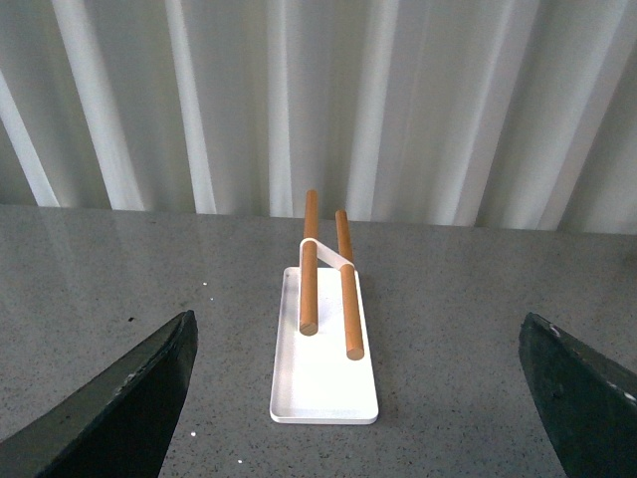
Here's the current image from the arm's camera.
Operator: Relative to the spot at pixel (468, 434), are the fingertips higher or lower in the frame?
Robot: higher
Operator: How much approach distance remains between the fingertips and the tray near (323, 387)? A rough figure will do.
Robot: 8 in
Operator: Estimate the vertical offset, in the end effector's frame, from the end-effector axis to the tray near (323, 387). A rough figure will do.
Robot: down 10 in
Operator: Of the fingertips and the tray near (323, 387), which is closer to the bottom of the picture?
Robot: the tray near (323, 387)
